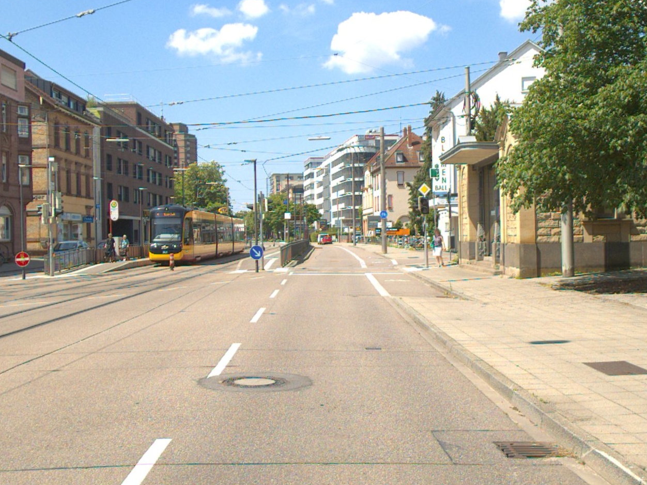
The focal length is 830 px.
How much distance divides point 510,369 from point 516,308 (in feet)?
25.1

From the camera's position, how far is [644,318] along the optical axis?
13578mm

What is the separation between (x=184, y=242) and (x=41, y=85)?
30.1m

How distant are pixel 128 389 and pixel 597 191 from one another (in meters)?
16.8

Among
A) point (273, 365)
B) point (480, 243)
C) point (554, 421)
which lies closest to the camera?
point (554, 421)

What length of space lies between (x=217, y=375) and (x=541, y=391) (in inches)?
143

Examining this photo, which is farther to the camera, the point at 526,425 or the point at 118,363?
the point at 118,363

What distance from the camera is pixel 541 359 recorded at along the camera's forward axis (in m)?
9.80

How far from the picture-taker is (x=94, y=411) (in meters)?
7.64

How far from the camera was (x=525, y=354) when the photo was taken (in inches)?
407

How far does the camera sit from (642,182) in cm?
1795

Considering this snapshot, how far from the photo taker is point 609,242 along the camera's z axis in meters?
26.1

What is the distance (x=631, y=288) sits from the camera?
19862 mm

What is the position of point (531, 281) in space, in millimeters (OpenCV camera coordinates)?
(6016, 1085, 24093)

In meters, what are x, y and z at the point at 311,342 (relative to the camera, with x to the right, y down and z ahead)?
(-0.18, 1.40, 12.26)

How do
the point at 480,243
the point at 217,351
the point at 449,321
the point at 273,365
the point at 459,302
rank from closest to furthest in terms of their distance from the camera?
the point at 273,365 → the point at 217,351 → the point at 449,321 → the point at 459,302 → the point at 480,243

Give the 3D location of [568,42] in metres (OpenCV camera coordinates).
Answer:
(5.65, -4.40, 19.16)

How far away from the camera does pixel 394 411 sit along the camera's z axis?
7.61 m

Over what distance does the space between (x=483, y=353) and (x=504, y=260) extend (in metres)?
18.4

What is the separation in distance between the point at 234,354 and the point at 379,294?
1170 cm

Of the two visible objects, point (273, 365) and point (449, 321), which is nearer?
point (273, 365)

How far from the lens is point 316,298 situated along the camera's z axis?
21093mm

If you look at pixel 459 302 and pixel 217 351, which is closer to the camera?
pixel 217 351
